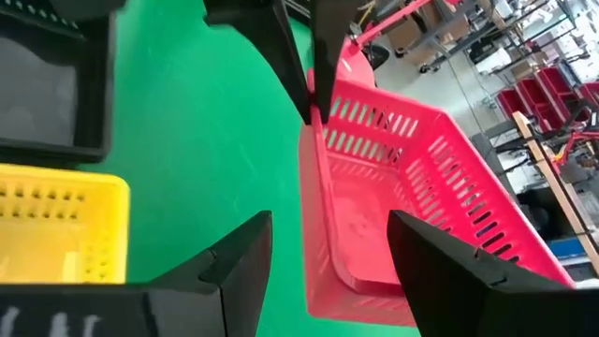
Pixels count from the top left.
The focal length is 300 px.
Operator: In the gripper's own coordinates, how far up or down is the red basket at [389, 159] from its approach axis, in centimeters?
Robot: 2.9 centimeters down
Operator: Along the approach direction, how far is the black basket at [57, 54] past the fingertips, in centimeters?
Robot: About 16.9 centimeters
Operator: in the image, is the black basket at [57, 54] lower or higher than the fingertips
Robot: Higher
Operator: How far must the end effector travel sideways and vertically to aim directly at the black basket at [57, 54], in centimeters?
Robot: 21.3 centimeters left and 5.7 centimeters up
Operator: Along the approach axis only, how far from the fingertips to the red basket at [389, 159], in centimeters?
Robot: About 15.1 centimeters
